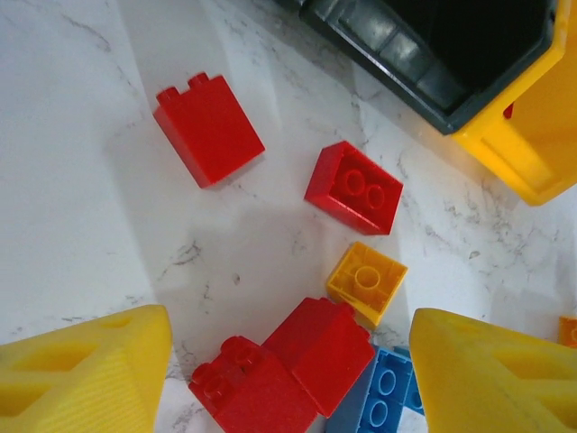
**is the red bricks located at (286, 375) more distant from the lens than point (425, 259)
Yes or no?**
no

